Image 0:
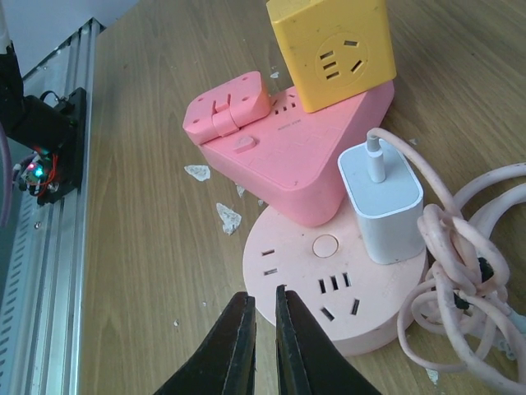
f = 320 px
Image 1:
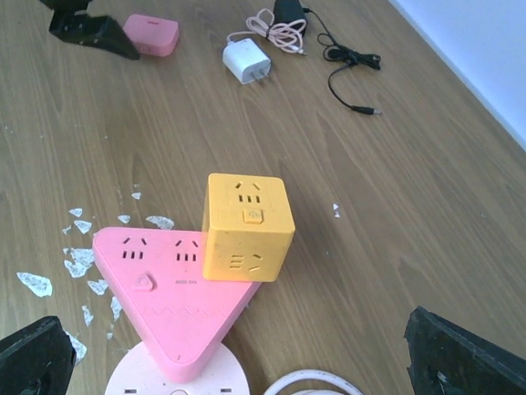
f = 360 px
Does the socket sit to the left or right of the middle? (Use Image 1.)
left
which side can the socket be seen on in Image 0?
right
